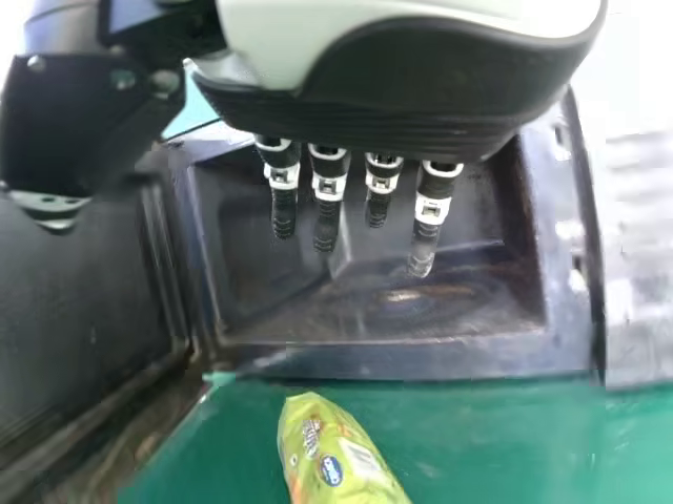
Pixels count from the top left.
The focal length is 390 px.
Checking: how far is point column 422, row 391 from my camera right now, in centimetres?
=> 30.2
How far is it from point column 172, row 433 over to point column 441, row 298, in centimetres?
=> 32.0
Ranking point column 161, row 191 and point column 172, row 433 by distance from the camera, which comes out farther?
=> point column 161, row 191
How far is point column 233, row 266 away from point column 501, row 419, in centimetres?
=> 31.3
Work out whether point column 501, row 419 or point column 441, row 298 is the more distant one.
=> point column 441, row 298
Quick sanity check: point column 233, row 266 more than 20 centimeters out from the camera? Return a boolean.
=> true
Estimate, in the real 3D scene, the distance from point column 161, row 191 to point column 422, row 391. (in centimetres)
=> 29.9
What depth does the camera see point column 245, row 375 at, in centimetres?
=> 37.1
